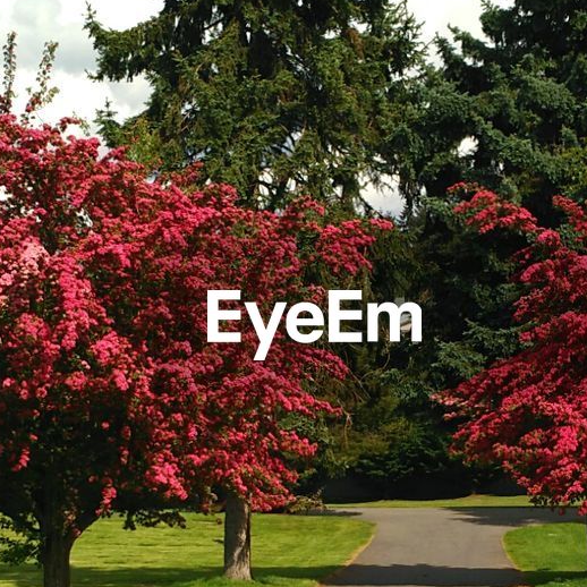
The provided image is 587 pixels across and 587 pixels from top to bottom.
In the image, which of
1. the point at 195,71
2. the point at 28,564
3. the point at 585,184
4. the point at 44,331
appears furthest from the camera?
the point at 28,564

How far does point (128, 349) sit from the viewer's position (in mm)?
14305

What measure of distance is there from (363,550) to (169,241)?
23.3 metres

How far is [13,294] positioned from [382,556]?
21667mm

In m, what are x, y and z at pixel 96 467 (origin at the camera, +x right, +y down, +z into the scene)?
(-2.17, 1.92, 15.51)

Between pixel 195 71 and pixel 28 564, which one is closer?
pixel 195 71

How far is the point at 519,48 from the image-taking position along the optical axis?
31.0m

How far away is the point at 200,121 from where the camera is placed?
2838 centimetres

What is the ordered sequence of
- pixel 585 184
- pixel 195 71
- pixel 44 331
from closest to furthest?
pixel 44 331 < pixel 585 184 < pixel 195 71

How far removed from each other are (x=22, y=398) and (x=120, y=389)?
1.25 meters

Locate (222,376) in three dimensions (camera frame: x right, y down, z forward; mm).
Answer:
(-779, 921, 15446)

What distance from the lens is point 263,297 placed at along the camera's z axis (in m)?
16.0

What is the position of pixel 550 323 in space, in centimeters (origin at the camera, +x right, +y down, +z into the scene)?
(291, 34, 1565)

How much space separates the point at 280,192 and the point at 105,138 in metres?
3.82

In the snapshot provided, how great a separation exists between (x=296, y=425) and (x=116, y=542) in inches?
629

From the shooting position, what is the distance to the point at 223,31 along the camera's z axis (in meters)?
29.3

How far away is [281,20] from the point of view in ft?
96.0

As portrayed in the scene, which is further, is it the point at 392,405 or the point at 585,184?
the point at 392,405

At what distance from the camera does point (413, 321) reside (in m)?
30.3

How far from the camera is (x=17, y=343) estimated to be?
1411 cm

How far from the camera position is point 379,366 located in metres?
30.6

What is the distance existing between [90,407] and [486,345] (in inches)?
608

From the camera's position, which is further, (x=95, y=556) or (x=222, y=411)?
(x=95, y=556)
